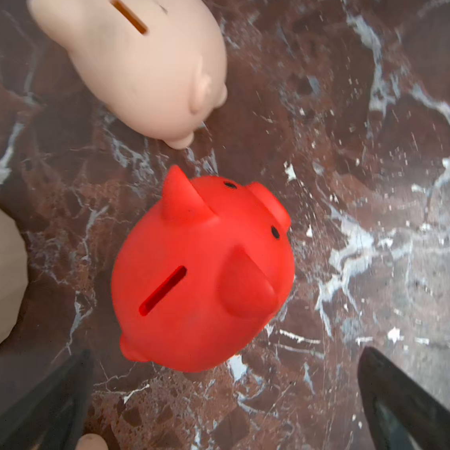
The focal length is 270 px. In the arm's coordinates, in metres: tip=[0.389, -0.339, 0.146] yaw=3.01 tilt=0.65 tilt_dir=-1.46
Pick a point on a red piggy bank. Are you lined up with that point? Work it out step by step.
Red piggy bank: at (203, 271)
Going straight down, the gripper lands at: (238, 333)
Offset right in the picture ~ -0.015 m
Offset up in the picture ~ 0.029 m
Picture right, in the arm's axes = (cos(yaw), sin(yaw)) = (cos(3.01), sin(3.01)) = (-0.991, 0.131)
Picture up, in the arm's axes = (-sin(yaw), cos(yaw)) = (-0.131, -0.991)
Move = offset right * picture right + offset up * picture up = -0.015 * (-0.991, 0.131) + 0.029 * (-0.131, -0.991) = (0.011, -0.031) m
Target = tip + move = (0.389, -0.339) + (0.011, -0.031) = (0.400, -0.370) m
Distance to move = sqrt(0.011**2 + (-0.031)**2) = 0.033 m
Lined up (within 0.02 m)? 0.033 >= 0.02, so no
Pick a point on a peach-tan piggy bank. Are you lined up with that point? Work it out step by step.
Peach-tan piggy bank: at (137, 31)
Going straight down, the gripper lands at: (238, 333)
Offset right in the picture ~ -0.055 m
Offset up in the picture ~ 0.156 m
Picture right, in the arm's axes = (cos(yaw), sin(yaw)) = (cos(3.01), sin(3.01)) = (-0.991, 0.131)
Picture up, in the arm's axes = (-sin(yaw), cos(yaw)) = (-0.131, -0.991)
Move = offset right * picture right + offset up * picture up = -0.055 * (-0.991, 0.131) + 0.156 * (-0.131, -0.991) = (0.034, -0.162) m
Target = tip + move = (0.389, -0.339) + (0.034, -0.162) = (0.423, -0.501) m
Distance to move = sqrt(0.034**2 + (-0.162)**2) = 0.166 m
Lined up (within 0.02 m)? 0.166 >= 0.02, so no
